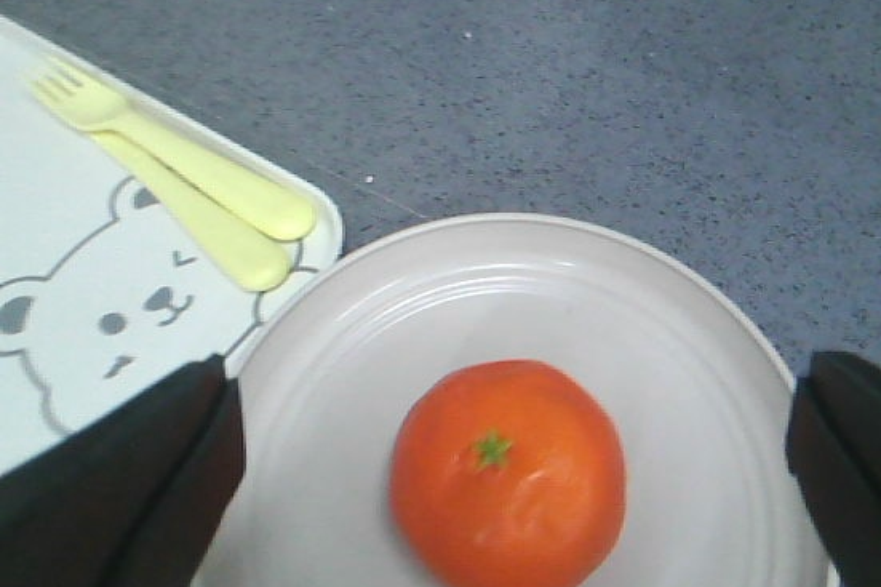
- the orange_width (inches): 2.7
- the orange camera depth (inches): 8.3
